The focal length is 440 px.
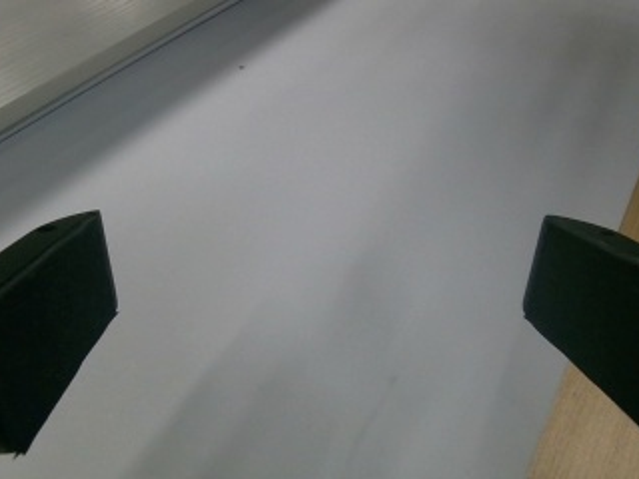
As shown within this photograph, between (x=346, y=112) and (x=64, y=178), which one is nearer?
(x=64, y=178)

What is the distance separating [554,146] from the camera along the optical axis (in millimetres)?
218

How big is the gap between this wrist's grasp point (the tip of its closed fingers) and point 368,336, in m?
0.051

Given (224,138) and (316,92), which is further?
(316,92)

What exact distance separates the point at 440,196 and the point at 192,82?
5.39 inches

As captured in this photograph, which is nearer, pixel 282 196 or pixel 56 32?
pixel 282 196

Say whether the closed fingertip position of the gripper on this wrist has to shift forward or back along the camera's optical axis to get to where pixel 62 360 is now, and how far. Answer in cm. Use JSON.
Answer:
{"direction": "back", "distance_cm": 3.8}

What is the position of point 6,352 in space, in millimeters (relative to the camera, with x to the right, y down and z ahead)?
(-47, 17, 61)

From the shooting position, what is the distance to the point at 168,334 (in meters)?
0.142

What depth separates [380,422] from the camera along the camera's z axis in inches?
5.25

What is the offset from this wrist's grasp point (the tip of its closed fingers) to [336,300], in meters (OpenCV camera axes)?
(0.004, 0.020, 0.045)

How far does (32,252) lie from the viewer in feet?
0.234

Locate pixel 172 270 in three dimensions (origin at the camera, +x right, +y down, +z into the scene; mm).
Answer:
(-54, 11, 156)

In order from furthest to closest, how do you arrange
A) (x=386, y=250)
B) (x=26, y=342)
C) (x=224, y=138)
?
(x=224, y=138)
(x=386, y=250)
(x=26, y=342)

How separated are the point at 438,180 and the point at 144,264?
12.9 centimetres

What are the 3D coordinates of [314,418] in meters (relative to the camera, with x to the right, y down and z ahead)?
(-0.002, 0.054, 0.132)

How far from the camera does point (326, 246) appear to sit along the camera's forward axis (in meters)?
0.170

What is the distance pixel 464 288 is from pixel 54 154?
0.593 ft

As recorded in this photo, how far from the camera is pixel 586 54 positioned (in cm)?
27.1

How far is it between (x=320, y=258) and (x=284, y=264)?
14 millimetres

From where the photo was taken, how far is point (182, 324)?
0.145m

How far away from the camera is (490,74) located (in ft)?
0.820

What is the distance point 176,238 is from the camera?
0.541ft

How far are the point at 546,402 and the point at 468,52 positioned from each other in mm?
201

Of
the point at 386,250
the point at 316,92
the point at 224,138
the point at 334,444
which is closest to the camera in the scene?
the point at 334,444

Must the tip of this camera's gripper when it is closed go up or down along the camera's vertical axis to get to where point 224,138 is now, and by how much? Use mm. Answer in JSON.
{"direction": "up", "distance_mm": 49}

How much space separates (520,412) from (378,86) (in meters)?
0.168
